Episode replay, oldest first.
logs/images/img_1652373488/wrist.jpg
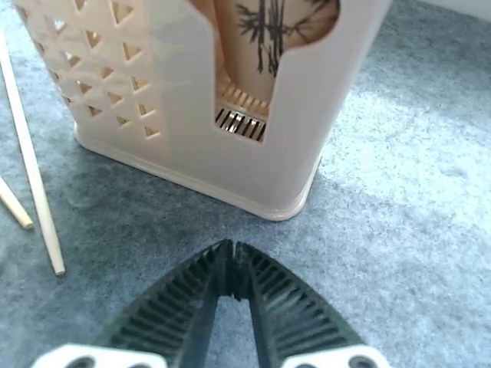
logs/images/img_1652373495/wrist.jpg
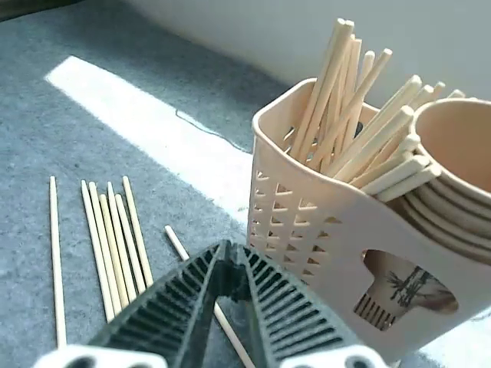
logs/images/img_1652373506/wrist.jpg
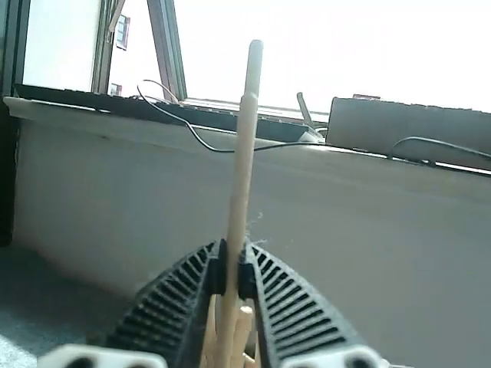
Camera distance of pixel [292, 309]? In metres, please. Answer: 0.091 metres
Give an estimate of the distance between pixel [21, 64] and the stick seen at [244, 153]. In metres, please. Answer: 0.619 metres
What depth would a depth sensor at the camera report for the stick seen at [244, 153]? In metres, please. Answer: 0.124 metres
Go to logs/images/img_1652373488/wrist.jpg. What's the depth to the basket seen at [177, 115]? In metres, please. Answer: 0.149 metres
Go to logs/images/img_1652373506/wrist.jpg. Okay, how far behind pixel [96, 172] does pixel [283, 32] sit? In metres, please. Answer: 0.202 metres
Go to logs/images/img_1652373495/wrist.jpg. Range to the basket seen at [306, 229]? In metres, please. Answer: 0.198 metres
